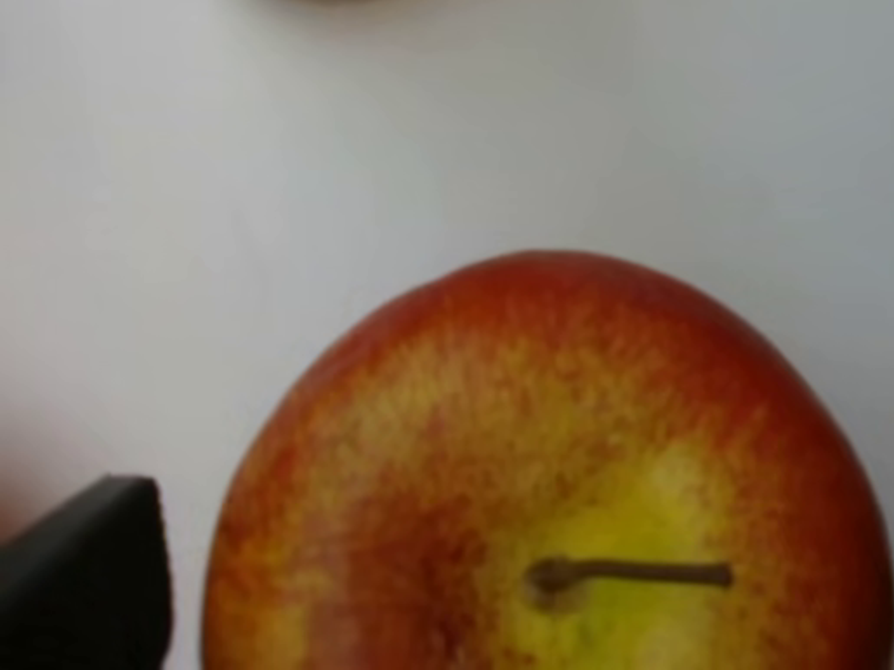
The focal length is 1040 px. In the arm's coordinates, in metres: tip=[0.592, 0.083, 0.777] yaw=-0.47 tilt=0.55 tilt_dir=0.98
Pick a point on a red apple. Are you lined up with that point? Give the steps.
Red apple: at (547, 481)
Going straight down, the gripper lands at: (593, 528)
Offset right in the picture: about -0.007 m
Offset up in the picture: about 0.007 m
Picture right, in the arm's axes = (cos(yaw), sin(yaw)) = (cos(-0.47), sin(-0.47)) = (0.892, -0.453)
Picture up, in the arm's axes = (-sin(yaw), cos(yaw)) = (0.453, 0.892)
Move = offset right * picture right + offset up * picture up = -0.007 * (0.892, -0.453) + 0.007 * (0.453, 0.892) = (-0.003, 0.009) m
Goal = tip + move = (0.592, 0.083) + (-0.003, 0.009) = (0.589, 0.092) m
Length of the move = sqrt((-0.003)^2 + 0.009^2) = 0.009 m
Lined up (within 0.02 m)? 0.009 < 0.02, so yes
